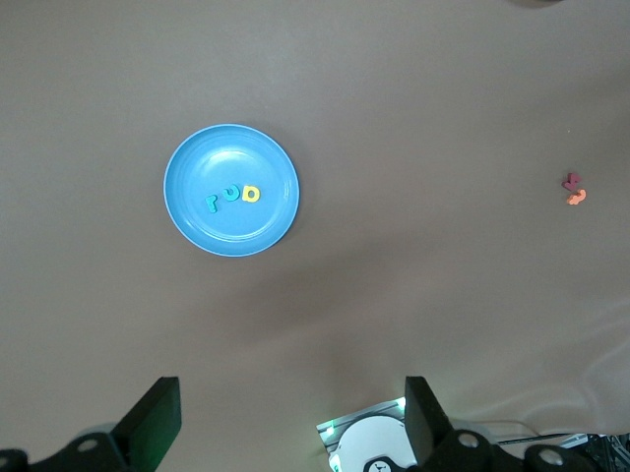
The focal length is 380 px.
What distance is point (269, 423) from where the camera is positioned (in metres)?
0.708

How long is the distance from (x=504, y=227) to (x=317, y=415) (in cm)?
47.6

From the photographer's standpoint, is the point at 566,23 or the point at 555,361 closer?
the point at 566,23

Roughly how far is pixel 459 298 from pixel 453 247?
0.097 metres

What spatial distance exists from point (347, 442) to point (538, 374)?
38.7cm

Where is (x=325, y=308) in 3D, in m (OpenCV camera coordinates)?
(0.012, 0.116, 0.653)

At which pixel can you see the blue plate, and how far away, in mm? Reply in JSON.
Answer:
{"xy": [198, 221], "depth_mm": 587}

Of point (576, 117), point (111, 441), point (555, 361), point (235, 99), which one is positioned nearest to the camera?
point (111, 441)

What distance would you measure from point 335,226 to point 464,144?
240mm

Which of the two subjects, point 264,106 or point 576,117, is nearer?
point 264,106

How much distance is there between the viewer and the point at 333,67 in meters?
0.552

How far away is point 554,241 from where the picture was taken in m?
0.654

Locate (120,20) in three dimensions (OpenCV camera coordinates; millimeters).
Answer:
(-269, -301, 515)

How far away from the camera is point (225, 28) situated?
52.7 centimetres

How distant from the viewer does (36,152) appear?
1.808 feet

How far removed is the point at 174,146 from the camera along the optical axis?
56.4cm

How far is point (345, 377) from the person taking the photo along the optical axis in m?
0.693

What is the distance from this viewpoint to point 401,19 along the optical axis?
541 mm
